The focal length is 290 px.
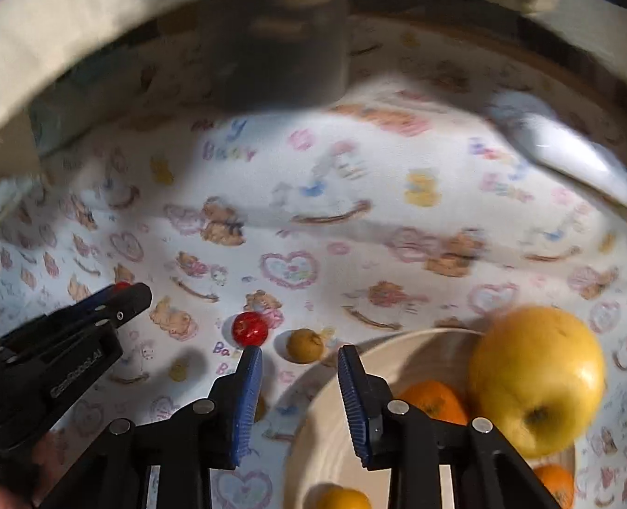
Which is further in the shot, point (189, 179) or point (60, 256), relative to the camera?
point (60, 256)

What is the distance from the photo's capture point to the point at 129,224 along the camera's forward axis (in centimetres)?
17.0

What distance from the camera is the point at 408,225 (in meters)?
0.134

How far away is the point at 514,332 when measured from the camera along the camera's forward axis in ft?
0.371

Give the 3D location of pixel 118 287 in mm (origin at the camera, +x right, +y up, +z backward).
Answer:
(-136, -21, -165)

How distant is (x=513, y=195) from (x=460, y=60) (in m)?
0.138

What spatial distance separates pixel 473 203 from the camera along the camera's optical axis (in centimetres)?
11.8

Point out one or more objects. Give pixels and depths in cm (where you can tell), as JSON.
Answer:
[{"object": "cream plate", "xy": [322, 425], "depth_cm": 13.6}, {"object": "large yellow apple", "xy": [535, 379]}, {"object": "brownish-yellow fruit", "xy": [306, 345], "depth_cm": 17.5}]

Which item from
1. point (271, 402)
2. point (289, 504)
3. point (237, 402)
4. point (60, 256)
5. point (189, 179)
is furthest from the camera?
point (60, 256)

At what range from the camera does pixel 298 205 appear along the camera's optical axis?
13.8cm

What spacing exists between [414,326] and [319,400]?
3.36 inches

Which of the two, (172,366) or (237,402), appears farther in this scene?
(172,366)

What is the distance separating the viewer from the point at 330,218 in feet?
0.461

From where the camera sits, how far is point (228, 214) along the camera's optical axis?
0.492 ft

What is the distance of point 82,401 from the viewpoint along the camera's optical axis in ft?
0.476

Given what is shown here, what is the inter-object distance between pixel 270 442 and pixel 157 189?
16.5cm

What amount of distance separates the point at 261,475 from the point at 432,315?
0.148 meters

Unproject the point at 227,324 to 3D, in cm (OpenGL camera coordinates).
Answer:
(-6.4, -5.2, -20.2)
